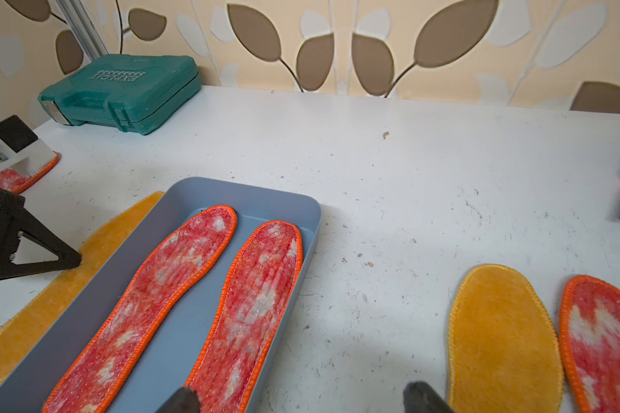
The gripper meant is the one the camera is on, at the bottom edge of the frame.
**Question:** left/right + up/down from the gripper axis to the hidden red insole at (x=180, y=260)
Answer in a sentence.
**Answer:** You'd move 0.129 metres left and 0.063 metres down.

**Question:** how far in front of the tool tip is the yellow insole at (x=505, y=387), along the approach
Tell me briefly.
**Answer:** Something like 0.077 metres.

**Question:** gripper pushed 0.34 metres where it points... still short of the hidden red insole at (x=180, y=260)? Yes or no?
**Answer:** No

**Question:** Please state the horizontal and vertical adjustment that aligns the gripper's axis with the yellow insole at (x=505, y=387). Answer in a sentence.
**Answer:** The gripper should go 0.150 metres right and 0.090 metres down.

